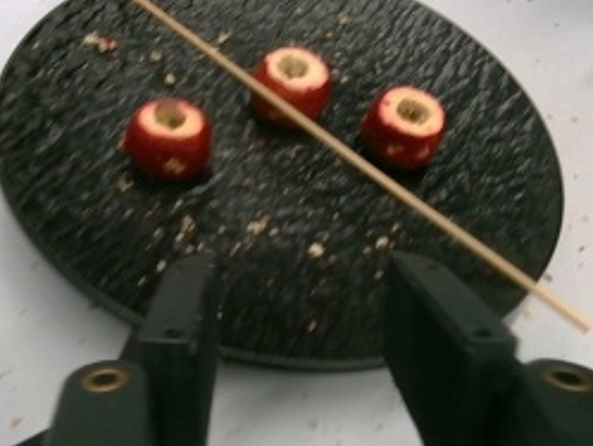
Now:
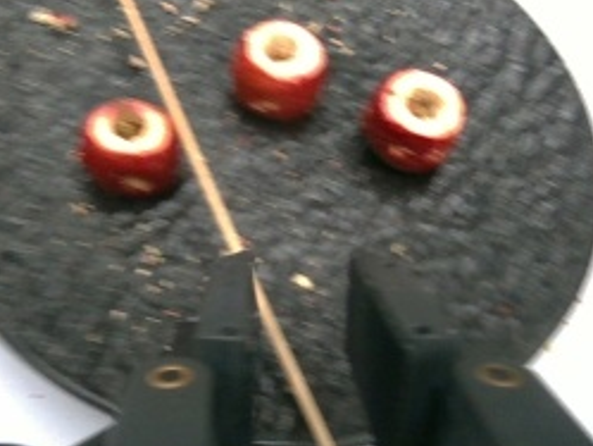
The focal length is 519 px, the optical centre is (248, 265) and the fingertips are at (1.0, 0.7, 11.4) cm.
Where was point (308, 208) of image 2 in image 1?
[318, 196]
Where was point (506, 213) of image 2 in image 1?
[484, 202]
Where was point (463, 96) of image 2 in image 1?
[443, 110]
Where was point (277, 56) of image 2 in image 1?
[290, 74]
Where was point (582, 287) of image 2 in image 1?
[552, 254]
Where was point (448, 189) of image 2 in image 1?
[436, 184]
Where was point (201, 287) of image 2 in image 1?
[230, 252]
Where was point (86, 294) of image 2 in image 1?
[131, 250]
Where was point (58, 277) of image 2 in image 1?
[107, 236]
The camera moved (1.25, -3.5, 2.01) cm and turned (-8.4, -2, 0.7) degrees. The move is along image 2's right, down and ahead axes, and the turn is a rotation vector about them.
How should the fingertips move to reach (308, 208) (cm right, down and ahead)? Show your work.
Match in image 1: (318, 196)
Lens distortion: small
Without the rotation = (318, 196) rotated by (8.4, 2, -0.7) degrees = (338, 115)
Shift in y = 115 - 208 = -93 px
Pixels from centre = 115 - 265 = -150 px
Depth = (focal length * move down - pixels from centre * move ahead) / shift = (519 * (-3.5) - (-150) * 2.01) / (-93) = (-1816.5 - (-301.5)) / (-93) = -1515 / (-93) = 16.3 cm
Right of the camera = (x - centre x) * depth / focal length = (308 - 248) * 16.3 / 519 = 1.9 cm
Down from the camera = (y - centre y) * depth / focal length = (208 - 265) * 16.3 / 519 = -1.8 cm
Offset = (right, down, depth) - fingertips = (1.9, -1.8, 16.3) - (1.0, 0.7, 11.4) = (0.9, -2.5, 4.9) cm
Would the fingertips close on that exact spot? no
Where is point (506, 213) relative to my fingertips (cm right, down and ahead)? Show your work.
Match in image 1: (484, 202)
Lens distortion: small
Without the rotation = (484, 202) rotated by (8.4, 2, -0.7) degrees = (512, 118)
Shift in y = 118 - 213 = -95 px
Pixels from centre = 118 - 265 = -147 px
Depth = (focal length * move down - pixels from centre * move ahead) / shift = (519 * (-3.5) - (-147) * 2.01) / (-95) = (-1816.5 - (-295.47)) / (-95) = -1521.03 / (-95) = 16.0 cm
Right of the camera = (x - centre x) * depth / focal length = (506 - 248) * 16.0 / 519 = 8.0 cm
Down from the camera = (y - centre y) * depth / focal length = (213 - 265) * 16.0 / 519 = -1.6 cm
Offset = (right, down, depth) - fingertips = (8.0, -1.6, 16.0) - (1.0, 0.7, 11.4) = (7.0, -2.3, 4.6) cm
Would the fingertips close on that exact spot? no
